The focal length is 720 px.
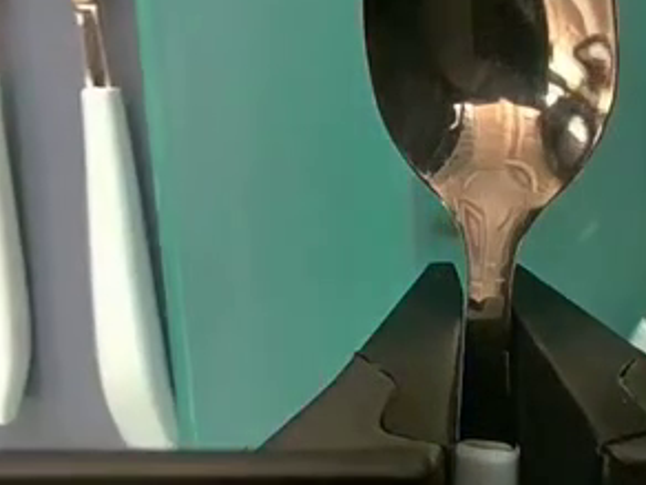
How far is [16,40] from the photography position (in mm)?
177

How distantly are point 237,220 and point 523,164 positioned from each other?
0.277ft

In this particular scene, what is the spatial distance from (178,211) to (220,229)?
0.011 meters

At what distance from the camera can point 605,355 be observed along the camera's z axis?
7.3cm

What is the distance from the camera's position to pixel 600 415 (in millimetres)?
63

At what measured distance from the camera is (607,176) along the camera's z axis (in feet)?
0.404

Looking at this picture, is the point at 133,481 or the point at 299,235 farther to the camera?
the point at 299,235

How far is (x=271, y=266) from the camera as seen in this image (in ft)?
0.528

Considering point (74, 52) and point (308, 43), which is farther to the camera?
point (74, 52)

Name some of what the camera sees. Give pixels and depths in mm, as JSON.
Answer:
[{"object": "light-blue handle", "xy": [490, 7], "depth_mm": 89}]

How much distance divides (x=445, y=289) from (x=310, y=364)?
0.074 meters

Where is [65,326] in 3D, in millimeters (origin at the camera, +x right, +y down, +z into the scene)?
(-64, 20, 193)

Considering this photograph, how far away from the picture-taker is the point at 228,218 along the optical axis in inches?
6.41

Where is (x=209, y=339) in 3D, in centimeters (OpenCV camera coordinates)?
(-2.5, 2.2, 17.4)

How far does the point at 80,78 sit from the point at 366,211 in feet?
0.248

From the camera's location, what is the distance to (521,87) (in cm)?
8.9

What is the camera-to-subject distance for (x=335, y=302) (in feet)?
0.511

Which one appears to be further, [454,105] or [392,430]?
[454,105]
